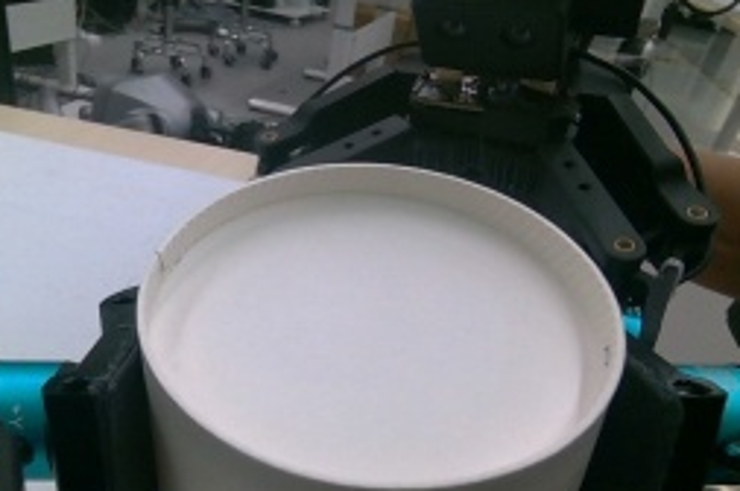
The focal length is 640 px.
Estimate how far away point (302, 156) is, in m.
0.197
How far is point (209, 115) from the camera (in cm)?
204.7
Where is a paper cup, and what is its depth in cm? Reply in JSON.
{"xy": [384, 322], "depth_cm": 8.8}
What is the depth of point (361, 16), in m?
2.989
